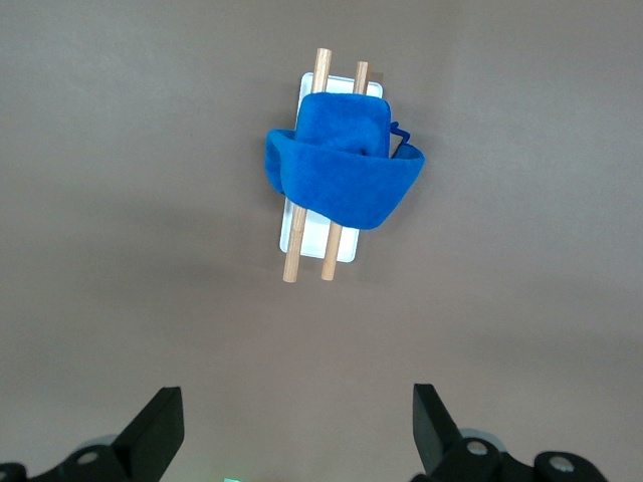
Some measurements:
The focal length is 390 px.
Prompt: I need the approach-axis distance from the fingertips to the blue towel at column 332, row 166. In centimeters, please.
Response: 24.0 centimeters.

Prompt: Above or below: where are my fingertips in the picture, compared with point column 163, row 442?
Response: Above.

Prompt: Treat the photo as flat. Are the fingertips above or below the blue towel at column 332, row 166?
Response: Below.

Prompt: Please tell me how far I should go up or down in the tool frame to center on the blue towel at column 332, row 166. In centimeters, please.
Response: Up by 12.1 centimeters.

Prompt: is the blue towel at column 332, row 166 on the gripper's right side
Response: Yes.

